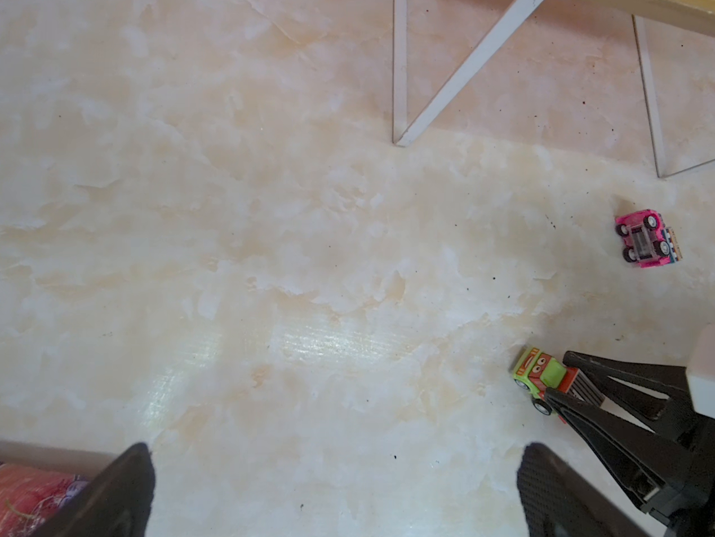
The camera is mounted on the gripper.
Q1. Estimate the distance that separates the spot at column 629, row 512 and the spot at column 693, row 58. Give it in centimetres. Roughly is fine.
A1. 45 cm

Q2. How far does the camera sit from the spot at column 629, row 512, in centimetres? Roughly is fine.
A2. 32 cm

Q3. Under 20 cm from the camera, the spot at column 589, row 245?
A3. no

